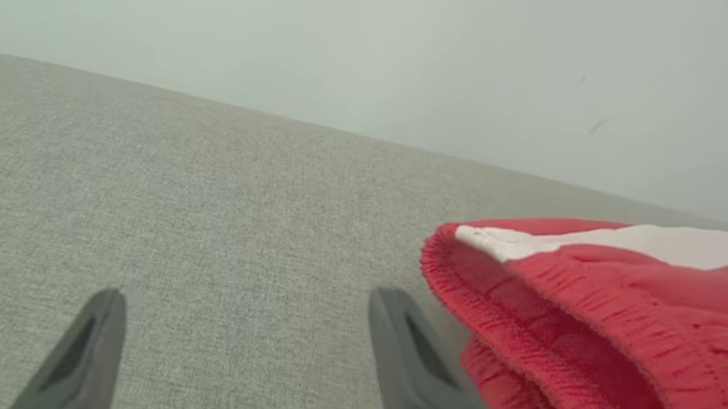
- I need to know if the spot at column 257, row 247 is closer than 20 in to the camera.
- yes
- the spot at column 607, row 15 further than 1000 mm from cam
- no
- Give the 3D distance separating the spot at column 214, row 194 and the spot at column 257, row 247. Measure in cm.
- 4.3 cm
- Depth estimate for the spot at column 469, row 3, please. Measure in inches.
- 22.0 in
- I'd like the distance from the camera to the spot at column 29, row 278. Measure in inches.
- 7.8 in
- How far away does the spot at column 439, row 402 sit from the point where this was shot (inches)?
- 3.2 in
